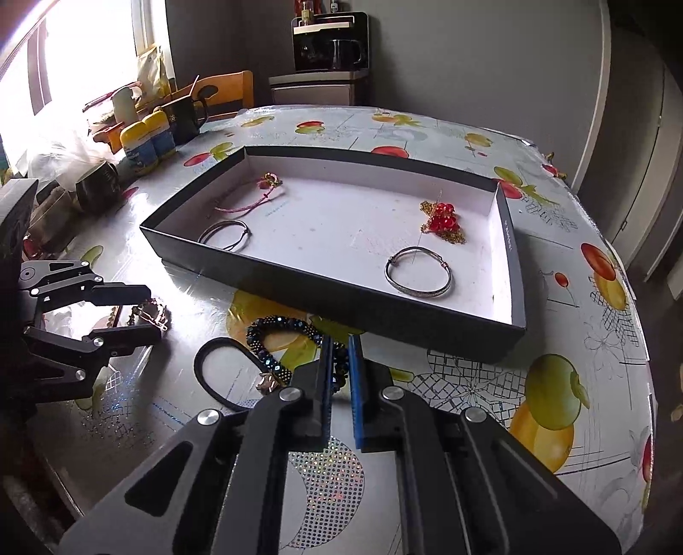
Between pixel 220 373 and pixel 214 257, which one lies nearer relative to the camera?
pixel 220 373

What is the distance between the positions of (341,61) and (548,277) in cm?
127.0

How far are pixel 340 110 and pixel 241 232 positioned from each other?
1.572 feet

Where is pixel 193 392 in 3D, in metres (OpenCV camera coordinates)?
(-0.087, 0.068, 0.131)

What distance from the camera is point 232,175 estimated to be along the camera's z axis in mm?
278

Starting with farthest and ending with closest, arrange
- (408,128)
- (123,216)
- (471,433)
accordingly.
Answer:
1. (408,128)
2. (123,216)
3. (471,433)

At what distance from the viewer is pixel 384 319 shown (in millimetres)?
138

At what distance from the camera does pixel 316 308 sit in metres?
0.158

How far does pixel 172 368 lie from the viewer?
141mm

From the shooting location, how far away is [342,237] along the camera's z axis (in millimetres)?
211

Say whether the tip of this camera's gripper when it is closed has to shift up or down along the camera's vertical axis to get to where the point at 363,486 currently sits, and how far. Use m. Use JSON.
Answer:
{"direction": "down", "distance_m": 0.063}

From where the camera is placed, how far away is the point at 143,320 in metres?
0.164

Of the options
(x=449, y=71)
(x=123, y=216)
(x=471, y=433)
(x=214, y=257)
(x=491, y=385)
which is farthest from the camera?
(x=449, y=71)

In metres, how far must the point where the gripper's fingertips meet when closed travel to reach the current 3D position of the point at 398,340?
0.041

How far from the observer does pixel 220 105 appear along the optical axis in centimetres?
67.2

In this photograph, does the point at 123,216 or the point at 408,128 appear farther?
the point at 408,128

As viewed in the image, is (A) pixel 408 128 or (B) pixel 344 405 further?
(A) pixel 408 128

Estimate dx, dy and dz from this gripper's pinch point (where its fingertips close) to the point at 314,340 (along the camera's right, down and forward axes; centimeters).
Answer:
(-1.5, -0.1, 2.3)

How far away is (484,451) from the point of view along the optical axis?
50 mm

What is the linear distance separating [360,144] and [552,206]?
11.72 inches

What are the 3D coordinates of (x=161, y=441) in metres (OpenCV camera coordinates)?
(-0.104, 0.095, 0.107)

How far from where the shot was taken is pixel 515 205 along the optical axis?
0.816ft

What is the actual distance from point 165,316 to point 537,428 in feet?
0.863

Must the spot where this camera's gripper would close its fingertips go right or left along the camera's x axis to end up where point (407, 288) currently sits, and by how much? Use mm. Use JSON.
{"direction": "right", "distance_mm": 45}

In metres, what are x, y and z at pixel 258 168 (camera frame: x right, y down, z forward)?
(-0.098, -0.138, 0.294)

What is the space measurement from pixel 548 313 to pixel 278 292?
0.656 ft

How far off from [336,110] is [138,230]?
0.501m
